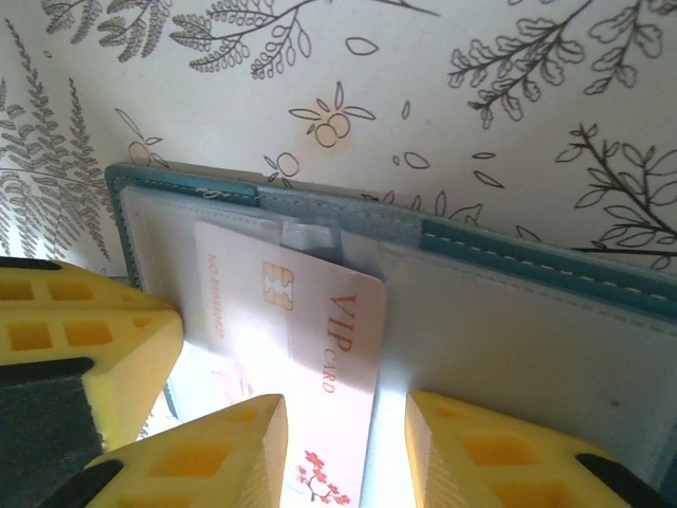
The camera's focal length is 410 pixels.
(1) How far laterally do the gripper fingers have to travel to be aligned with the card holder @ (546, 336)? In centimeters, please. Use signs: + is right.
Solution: 3.6
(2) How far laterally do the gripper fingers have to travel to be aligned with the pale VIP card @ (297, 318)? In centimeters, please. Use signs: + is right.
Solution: -1.2
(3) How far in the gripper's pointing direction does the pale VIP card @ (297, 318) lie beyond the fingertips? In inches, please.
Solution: 0.6
